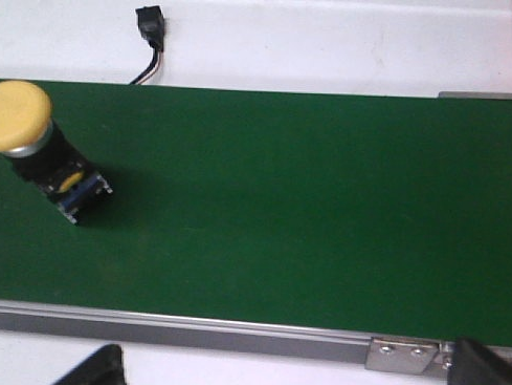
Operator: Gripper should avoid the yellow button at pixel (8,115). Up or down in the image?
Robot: Down.
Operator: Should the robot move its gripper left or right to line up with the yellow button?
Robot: Left.
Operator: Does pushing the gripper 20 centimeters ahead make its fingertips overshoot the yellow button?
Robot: Yep.
